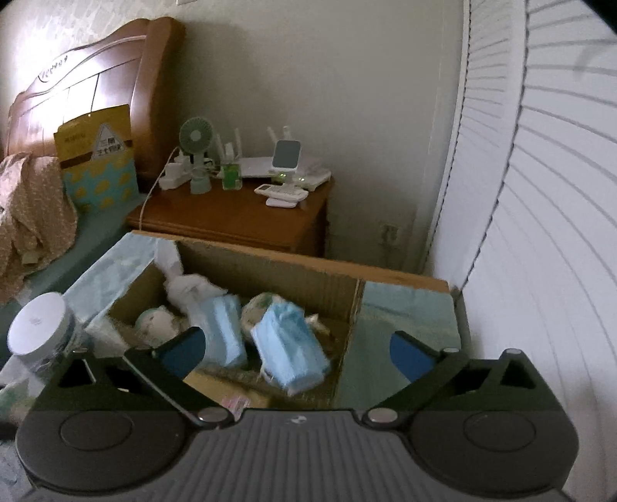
Which is farther out, the point at (416, 225) or the point at (170, 353)? The point at (416, 225) is deeper.
Say the depth of the point at (474, 351). I need it in inches. It's 11.1 inches away.
Can you tell how far the point at (367, 168) is from the camera (inches)? Close to 31.7 inches.
